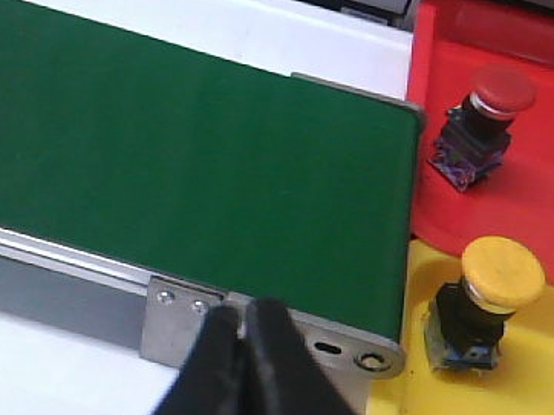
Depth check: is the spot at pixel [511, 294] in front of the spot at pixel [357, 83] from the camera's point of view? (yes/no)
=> Yes.
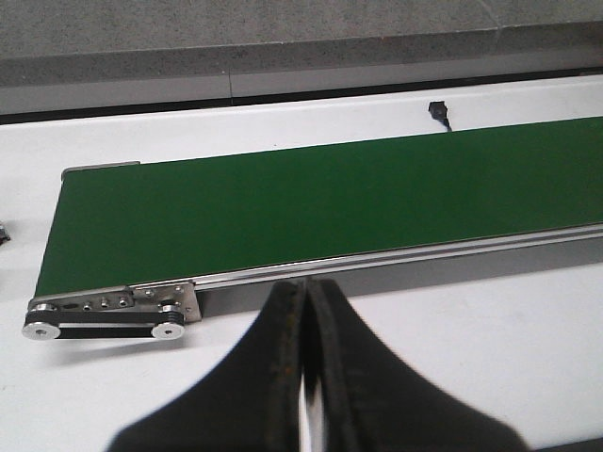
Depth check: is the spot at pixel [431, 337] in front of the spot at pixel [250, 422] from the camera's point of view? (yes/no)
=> No.
